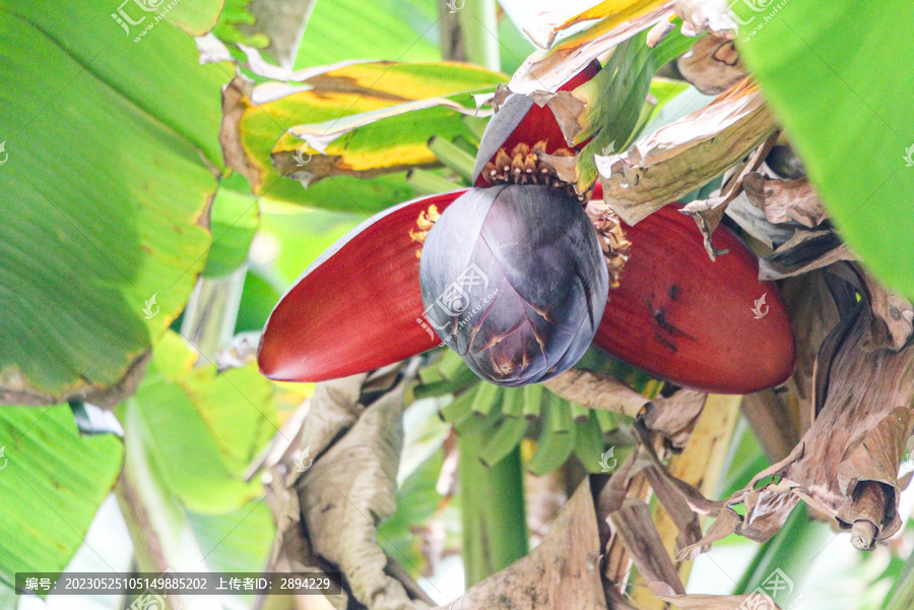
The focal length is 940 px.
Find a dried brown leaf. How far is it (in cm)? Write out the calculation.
Location: (684, 155)
Edges: (605, 199), (766, 108)
Size in pixels = √((766 − 605)² + (199 − 108)²) = 185 px
Real size ≈ 11.0 cm
Distance from the camera = focal length × real size / size in pixels = 940 × 11.0 / 185 = 55.9 cm
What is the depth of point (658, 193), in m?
0.576
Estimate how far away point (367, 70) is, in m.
0.791
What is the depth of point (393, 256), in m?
0.746
